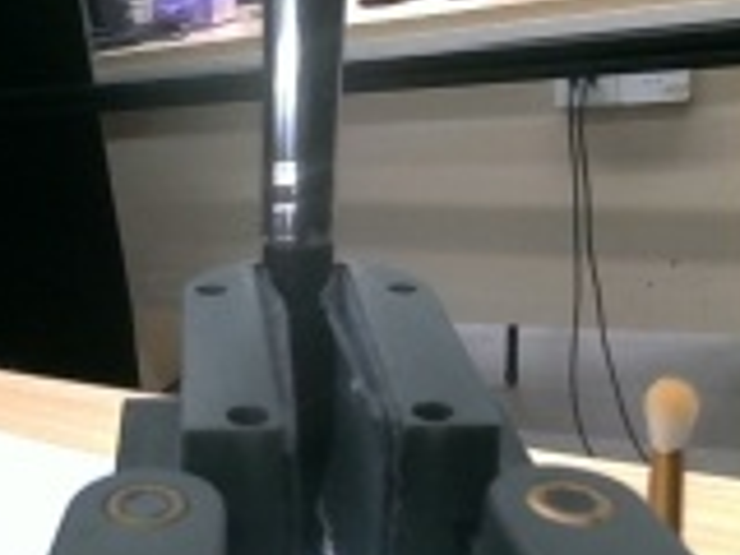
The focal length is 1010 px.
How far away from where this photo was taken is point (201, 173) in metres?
1.807

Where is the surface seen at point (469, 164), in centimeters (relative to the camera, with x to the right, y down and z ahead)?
(14.5, -17.3, 158.9)

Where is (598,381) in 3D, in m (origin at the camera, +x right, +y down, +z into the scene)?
(0.356, 0.167, 1.682)

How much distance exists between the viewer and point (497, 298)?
1660mm

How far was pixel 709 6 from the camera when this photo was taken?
1.171 meters

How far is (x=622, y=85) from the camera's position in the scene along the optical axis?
4.740 ft

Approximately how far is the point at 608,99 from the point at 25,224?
871mm

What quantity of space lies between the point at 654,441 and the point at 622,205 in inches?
53.00

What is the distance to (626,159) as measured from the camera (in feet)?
4.885

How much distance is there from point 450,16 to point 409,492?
4.690ft

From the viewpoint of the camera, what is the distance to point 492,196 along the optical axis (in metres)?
1.594

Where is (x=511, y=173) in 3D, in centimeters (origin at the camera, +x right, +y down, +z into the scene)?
(20.4, -15.6, 156.7)

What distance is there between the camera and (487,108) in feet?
5.070

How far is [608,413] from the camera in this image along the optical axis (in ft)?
5.552

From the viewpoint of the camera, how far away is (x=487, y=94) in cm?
153.7

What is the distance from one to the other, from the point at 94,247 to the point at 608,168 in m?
0.751

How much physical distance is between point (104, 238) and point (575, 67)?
71.7 cm

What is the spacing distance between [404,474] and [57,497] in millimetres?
433
